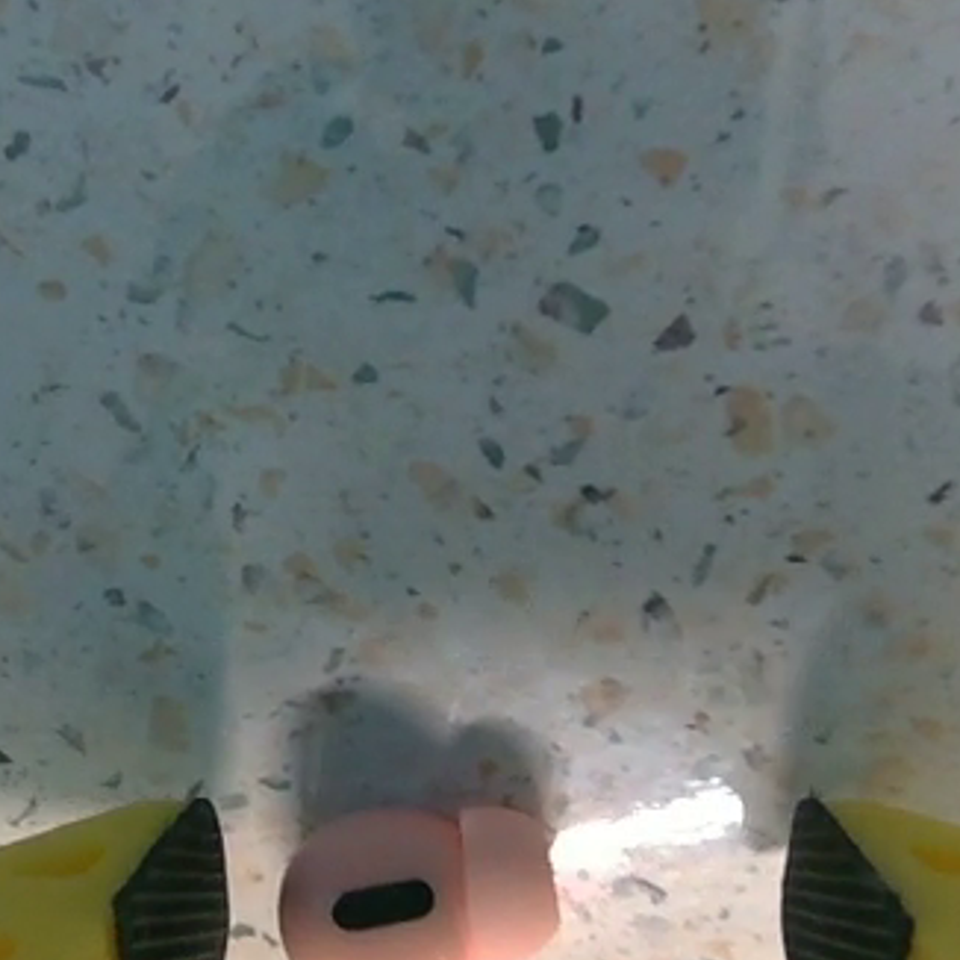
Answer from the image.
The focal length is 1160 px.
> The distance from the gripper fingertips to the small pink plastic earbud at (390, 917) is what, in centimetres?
1.1 centimetres.
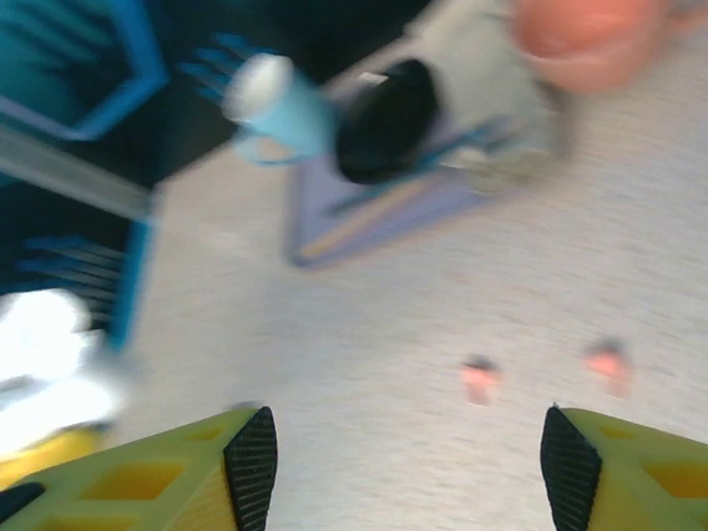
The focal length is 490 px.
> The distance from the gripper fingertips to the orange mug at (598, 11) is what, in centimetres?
41.3 centimetres.
